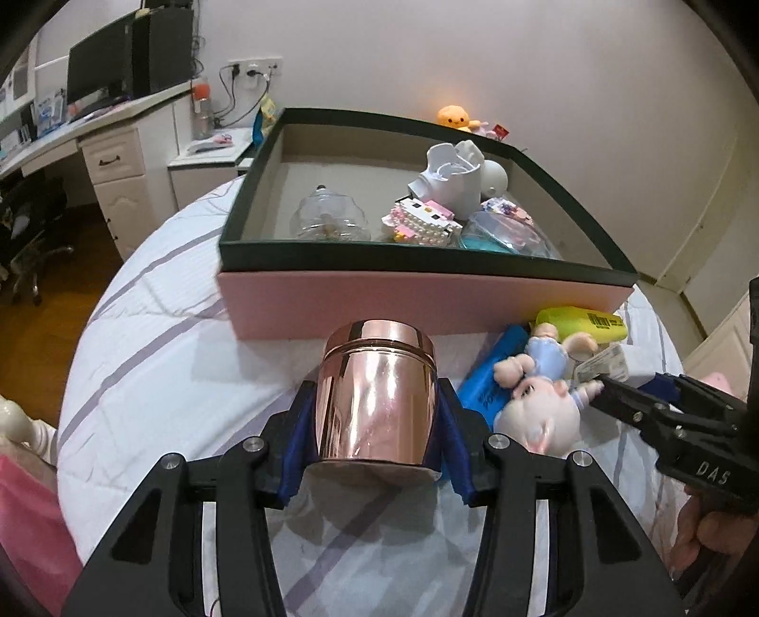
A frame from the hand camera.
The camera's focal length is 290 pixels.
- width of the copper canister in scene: 0.041 metres
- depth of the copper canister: 0.092 metres
